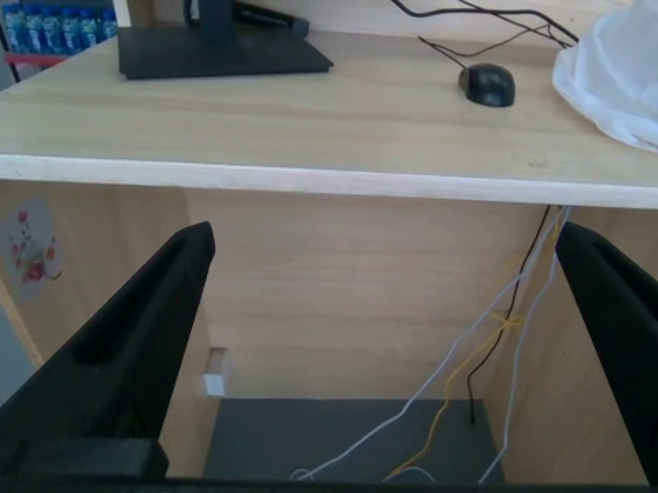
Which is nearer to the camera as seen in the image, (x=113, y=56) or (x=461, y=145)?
(x=461, y=145)

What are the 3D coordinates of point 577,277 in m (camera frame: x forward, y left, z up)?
(0.121, -0.070, -0.009)

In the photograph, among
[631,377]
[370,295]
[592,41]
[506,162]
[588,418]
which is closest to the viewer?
[631,377]

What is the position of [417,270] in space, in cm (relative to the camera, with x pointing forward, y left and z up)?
(95.1, -19.0, -5.4)

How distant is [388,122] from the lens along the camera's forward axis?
1.314 ft

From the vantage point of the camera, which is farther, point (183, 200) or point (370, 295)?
point (370, 295)

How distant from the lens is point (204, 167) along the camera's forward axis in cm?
32.4

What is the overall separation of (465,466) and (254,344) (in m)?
0.609

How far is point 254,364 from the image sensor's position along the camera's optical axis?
1.177 m

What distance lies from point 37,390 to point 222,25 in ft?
1.778

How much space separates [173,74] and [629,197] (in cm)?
43.9

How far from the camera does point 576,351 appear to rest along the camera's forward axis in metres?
0.788

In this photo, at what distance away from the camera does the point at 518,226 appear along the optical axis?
2.860 feet

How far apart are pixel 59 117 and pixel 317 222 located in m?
0.532

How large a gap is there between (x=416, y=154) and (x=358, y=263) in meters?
0.599

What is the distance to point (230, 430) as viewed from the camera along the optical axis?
3.754 ft

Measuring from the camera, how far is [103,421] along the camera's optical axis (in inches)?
2.89

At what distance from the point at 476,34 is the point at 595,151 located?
393mm

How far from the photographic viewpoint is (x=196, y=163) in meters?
0.324

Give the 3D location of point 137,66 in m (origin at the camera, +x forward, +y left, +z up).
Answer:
(0.462, 0.193, 0.182)

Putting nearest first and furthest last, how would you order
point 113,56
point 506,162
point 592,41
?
point 506,162 → point 592,41 → point 113,56

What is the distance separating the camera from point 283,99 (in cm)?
43.7

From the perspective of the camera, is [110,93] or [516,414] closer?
[110,93]
